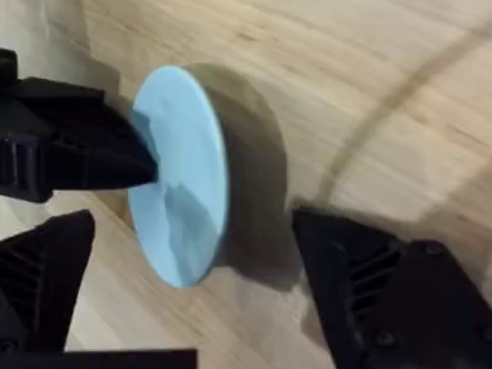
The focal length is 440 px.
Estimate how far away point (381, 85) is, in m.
0.17
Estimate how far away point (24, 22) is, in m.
0.34
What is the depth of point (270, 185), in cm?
21.7
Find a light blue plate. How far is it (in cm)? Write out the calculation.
Position in the image: (178, 205)
Opposite edges: (176, 286), (182, 70)
Size in pixels = √((182 - 176)² + (286 - 70)²) = 216 px
Physical size ≈ 11.0 cm
Depth = focal length · physical size / size in pixels = 440 · 11.0 / 216 = 22.4 cm
